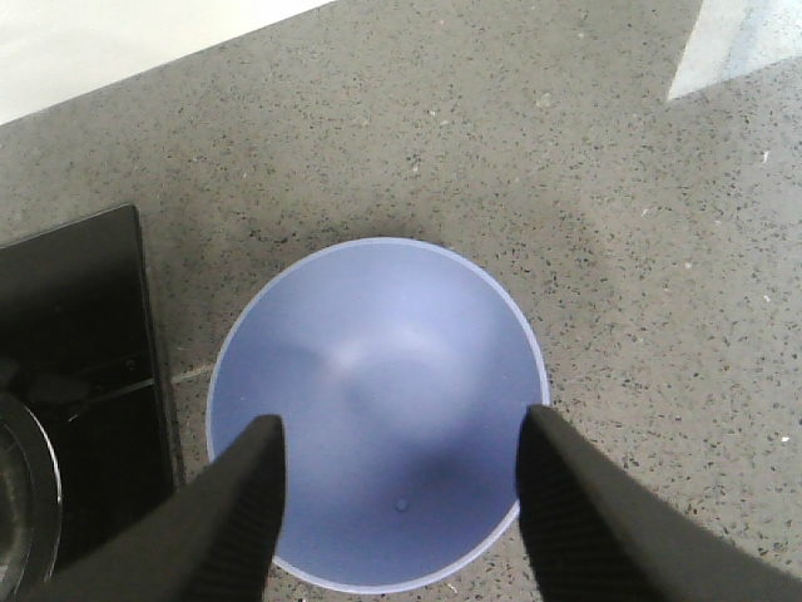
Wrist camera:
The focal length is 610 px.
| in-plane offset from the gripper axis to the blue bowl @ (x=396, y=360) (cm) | 0.3 left, then 8.4 down |
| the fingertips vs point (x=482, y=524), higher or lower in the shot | higher |
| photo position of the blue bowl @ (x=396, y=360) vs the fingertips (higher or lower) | higher |
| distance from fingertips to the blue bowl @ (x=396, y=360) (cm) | 21.9 |
